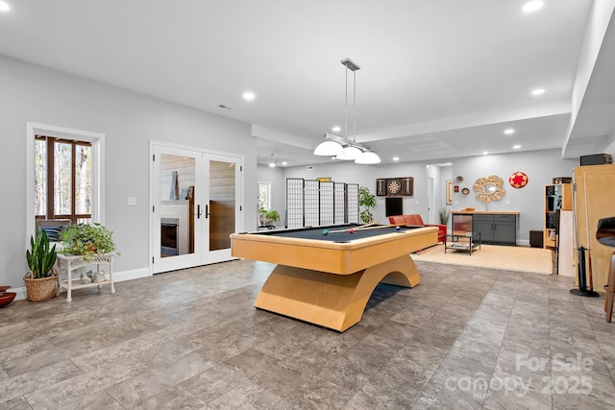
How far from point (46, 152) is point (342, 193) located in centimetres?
692

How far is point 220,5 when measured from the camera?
100 inches

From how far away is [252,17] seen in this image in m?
2.71

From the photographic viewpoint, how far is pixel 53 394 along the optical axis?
5.78 ft

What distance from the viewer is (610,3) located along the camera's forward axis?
1.88 metres

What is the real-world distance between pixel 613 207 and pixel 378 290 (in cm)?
310

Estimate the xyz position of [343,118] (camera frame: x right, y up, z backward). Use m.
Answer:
(0.67, 1.62, -5.79)

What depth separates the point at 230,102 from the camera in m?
4.92

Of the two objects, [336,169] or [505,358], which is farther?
[336,169]

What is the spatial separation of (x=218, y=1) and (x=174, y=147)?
2953 millimetres

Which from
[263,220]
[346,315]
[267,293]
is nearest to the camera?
[346,315]

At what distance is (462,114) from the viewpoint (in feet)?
17.8

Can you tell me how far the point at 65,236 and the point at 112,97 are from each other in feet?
6.54

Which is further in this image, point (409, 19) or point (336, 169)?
point (336, 169)

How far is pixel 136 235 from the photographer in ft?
14.9

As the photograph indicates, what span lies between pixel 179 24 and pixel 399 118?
4063 mm

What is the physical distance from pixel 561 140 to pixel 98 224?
8.88 m

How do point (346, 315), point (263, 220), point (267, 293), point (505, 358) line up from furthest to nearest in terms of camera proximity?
point (263, 220), point (267, 293), point (346, 315), point (505, 358)

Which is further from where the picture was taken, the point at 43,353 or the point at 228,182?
the point at 228,182

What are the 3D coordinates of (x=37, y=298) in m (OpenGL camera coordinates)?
(-3.00, -1.04, -3.44)

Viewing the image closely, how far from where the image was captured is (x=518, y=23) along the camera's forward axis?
9.05 feet

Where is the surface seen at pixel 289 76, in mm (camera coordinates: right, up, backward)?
(-225, 1629, -3914)

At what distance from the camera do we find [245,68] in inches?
147
